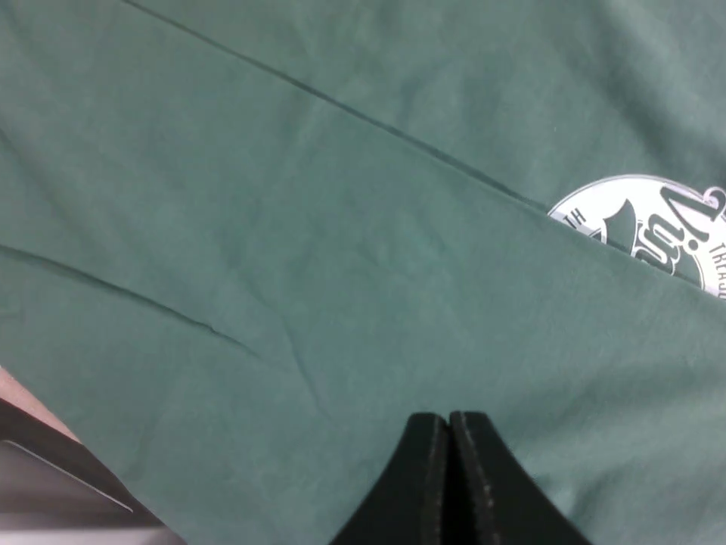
1. For this image, determine the depth of the surface at (437,394). In cm, please. No need to be exact. Leave out the unit.
26
2. nearer the camera? the surface at (131,480) or the surface at (646,444)
surface at (646,444)
3. What's the z-distance of the surface at (320,26) from the camera in cm? No need to be exact. Leave out the unit.
27
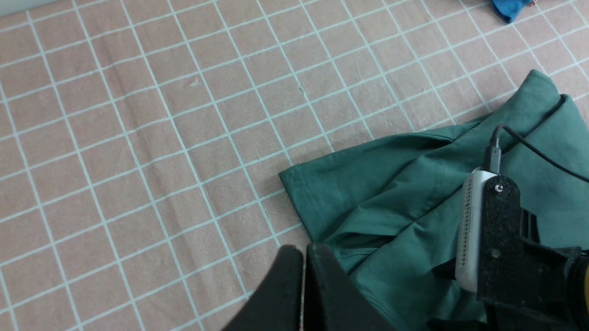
4. For this image, determine the depth of the surface at (447,288). In cm, please. No need to be exact. Leave out the unit.
39
5. nearer the camera? the surface at (237,291) or the surface at (407,102)
surface at (237,291)
6. What's the z-distance of the surface at (306,189) from the camera in cm? No need to be exact. Leave out the unit.
42
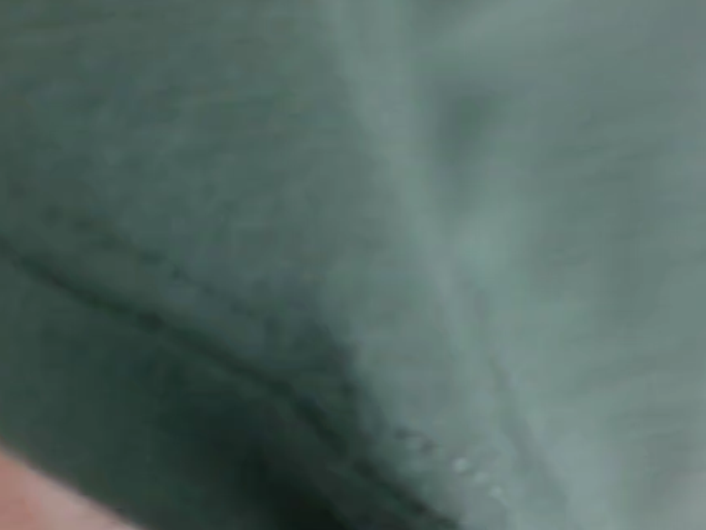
7. For this image, determine the depth of the surface at (444,28). In cm, please. No need to be exact. Leave out the unit.
17
8. What's the z-distance of the surface at (530,103) from the camera in cm? No need to be exact. Leave out the unit.
18
